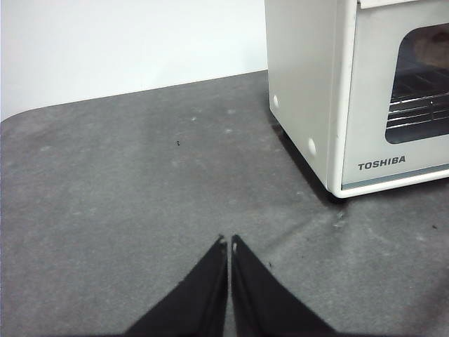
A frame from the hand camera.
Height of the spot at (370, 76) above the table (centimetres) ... 13.1
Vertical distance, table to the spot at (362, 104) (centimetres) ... 11.1
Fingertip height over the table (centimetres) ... 11.5
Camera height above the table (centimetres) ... 20.8
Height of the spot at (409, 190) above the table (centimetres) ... 0.0
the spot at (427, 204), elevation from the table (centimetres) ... 0.0
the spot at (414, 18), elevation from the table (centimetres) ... 16.5
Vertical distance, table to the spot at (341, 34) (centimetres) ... 16.2
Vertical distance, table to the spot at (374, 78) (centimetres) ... 12.9
